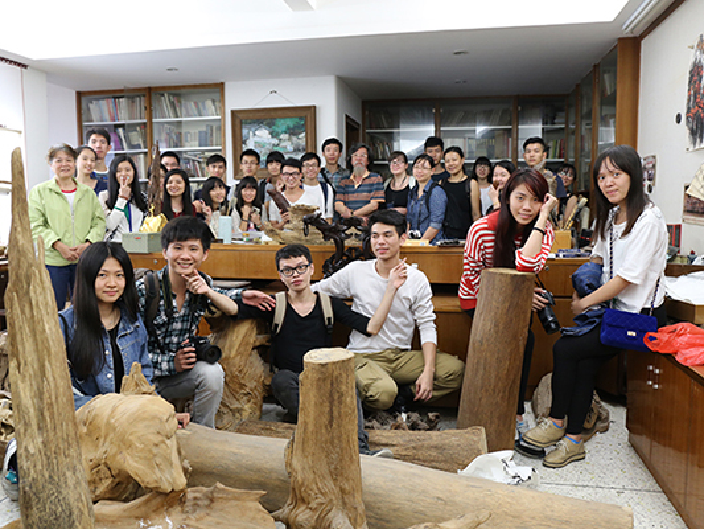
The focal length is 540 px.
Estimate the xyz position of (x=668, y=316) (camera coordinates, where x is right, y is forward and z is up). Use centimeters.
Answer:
(155, 268, -26)

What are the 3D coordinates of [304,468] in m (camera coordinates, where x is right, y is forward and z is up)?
(-0.12, 1.32, -0.50)

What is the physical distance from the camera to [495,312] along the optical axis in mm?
2188

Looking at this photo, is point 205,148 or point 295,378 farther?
point 205,148

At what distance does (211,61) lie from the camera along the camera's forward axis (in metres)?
5.67

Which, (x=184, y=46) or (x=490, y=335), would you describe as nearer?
(x=490, y=335)

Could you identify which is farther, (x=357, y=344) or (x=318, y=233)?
(x=318, y=233)

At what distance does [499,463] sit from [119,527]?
50.8 inches

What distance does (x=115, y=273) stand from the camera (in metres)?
1.95

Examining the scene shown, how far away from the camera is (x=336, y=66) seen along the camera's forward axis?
5893 millimetres

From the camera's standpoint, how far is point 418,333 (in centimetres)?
289

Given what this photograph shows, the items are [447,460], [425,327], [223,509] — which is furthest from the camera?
[425,327]

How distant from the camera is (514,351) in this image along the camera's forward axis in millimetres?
2171

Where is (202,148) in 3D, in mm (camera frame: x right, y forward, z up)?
(-1875, 6772, 1451)

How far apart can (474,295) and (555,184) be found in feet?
6.09

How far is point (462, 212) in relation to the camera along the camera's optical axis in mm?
4654

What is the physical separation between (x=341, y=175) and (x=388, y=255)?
2287mm

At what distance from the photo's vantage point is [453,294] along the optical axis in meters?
3.20

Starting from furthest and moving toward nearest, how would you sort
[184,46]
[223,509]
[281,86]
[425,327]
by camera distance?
[281,86] > [184,46] > [425,327] > [223,509]

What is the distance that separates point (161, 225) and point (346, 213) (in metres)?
1.45

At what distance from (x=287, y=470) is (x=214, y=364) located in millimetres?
1010

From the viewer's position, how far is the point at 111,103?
22.7 feet

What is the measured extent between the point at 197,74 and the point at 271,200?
3.05 metres
